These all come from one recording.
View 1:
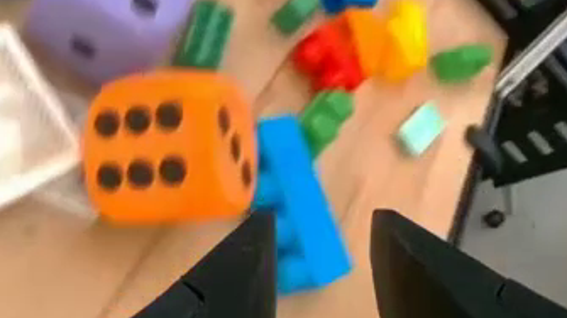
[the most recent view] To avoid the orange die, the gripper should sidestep right.
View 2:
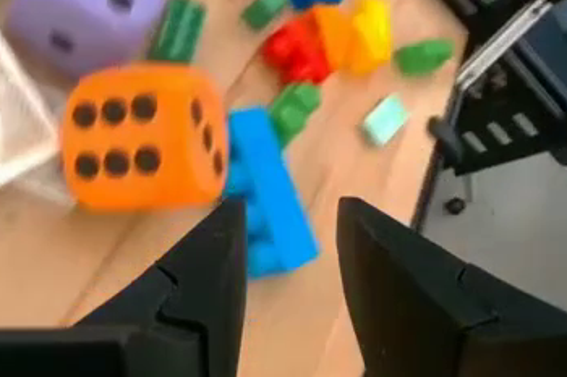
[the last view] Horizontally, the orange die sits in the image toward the left.
